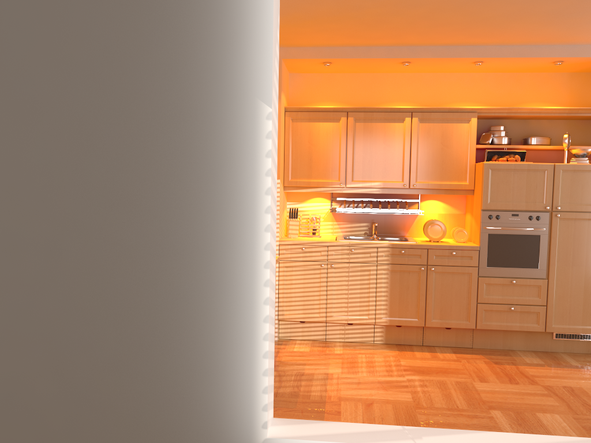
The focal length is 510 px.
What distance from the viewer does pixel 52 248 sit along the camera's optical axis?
1.19 metres

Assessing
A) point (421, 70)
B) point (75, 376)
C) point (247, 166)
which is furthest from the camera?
point (421, 70)

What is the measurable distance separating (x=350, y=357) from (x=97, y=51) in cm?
372

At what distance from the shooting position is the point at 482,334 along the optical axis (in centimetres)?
469

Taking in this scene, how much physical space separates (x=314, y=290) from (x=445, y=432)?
3.54 metres

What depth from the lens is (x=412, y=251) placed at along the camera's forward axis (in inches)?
182

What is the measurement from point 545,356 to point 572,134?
7.06 feet

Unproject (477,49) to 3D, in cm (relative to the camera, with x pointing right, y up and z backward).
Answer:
(158, 149, -443)

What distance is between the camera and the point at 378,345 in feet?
15.5

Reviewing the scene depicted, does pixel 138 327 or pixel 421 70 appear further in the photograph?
pixel 421 70

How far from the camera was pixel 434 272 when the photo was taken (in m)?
4.61

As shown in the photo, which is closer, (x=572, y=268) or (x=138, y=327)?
(x=138, y=327)

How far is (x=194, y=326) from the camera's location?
1.17 meters

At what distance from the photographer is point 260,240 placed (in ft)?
3.73

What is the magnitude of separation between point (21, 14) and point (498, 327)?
14.6ft

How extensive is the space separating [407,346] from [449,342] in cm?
39

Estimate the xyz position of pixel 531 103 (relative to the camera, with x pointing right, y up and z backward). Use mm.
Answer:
(2305, 1151, -4991)

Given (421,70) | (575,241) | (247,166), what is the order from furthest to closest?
(421,70) → (575,241) → (247,166)

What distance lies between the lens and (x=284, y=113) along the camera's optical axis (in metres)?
4.92

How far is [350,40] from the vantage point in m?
4.34

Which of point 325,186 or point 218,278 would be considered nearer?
point 218,278

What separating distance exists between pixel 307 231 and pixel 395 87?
1.69 metres

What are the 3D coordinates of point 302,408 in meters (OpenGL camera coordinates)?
(0.04, -1.24, -3.39)
